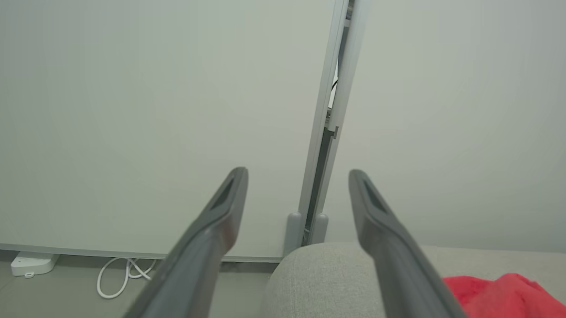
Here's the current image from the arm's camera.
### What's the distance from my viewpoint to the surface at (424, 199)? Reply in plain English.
That's 76.4 cm.

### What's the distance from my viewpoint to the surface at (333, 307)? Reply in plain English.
That's 31.1 cm.

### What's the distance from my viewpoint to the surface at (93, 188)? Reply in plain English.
That's 66.7 cm.

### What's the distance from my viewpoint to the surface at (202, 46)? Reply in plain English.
That's 57.8 cm.

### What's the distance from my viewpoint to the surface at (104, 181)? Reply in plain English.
That's 66.3 cm.

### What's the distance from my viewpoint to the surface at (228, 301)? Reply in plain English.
That's 71.5 cm.

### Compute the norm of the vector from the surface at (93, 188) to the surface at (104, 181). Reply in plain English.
Looks like 3.8 cm.

